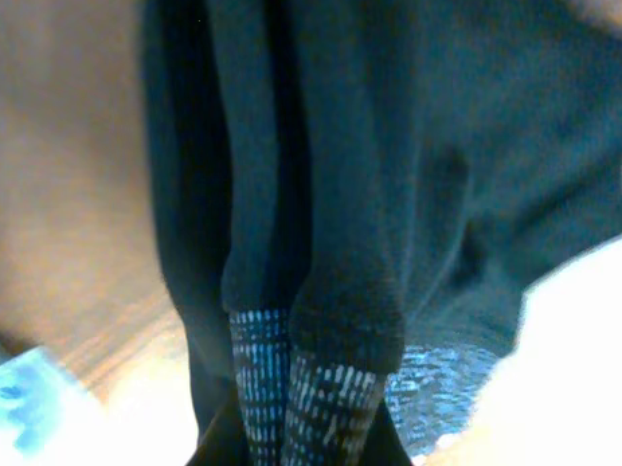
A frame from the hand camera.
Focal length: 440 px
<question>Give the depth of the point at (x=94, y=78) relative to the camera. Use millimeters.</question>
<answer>225 mm.</answer>
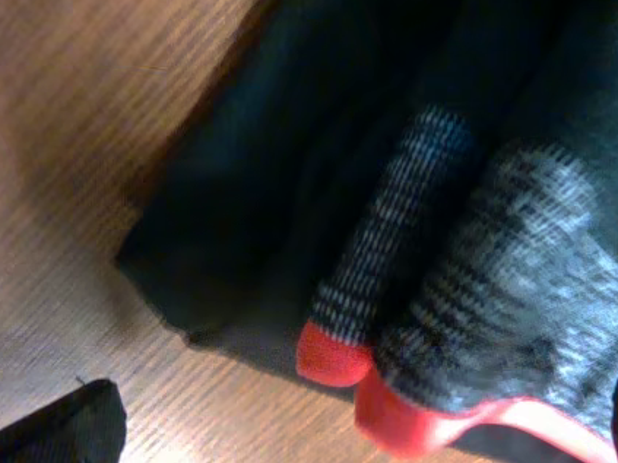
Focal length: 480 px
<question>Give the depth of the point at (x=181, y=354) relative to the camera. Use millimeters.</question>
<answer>112 mm.</answer>
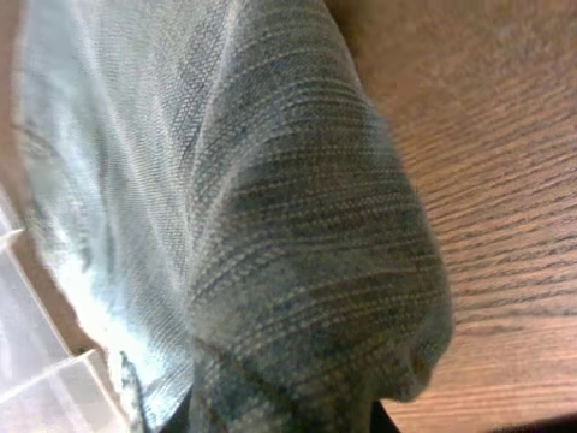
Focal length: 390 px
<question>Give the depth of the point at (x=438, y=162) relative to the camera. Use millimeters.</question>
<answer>142 mm.</answer>
